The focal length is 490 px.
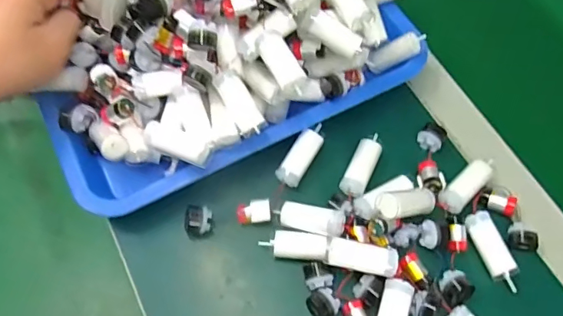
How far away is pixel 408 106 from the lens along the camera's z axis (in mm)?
448

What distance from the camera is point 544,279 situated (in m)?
0.374

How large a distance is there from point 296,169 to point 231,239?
78 millimetres

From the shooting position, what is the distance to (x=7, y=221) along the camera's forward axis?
105.9cm

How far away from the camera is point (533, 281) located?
0.372 meters

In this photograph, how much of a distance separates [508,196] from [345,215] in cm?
13.4

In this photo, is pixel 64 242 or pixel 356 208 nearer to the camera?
pixel 356 208

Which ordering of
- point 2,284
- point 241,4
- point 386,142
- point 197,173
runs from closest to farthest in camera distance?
1. point 241,4
2. point 197,173
3. point 386,142
4. point 2,284

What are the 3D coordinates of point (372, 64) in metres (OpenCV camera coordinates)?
(0.082, -0.085, 0.440)

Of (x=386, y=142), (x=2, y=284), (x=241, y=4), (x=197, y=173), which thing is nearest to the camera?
(x=241, y=4)

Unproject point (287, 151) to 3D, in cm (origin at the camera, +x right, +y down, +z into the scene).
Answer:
(0.5, -0.6, 41.2)

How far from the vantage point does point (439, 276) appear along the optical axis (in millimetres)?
368

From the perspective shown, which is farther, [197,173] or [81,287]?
[81,287]

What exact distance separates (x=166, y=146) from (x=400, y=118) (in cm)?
21.2

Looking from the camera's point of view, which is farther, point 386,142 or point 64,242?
point 64,242

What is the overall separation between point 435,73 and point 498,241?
17.3 centimetres

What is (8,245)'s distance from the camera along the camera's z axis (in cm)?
105.7

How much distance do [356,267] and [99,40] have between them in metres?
0.294

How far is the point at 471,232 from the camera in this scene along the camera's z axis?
38.2 cm

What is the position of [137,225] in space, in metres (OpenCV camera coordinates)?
(-0.117, 0.055, 0.398)

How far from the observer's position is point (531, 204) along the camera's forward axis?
0.403m

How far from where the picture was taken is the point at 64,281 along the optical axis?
1.095m

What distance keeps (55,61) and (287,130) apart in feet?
0.630
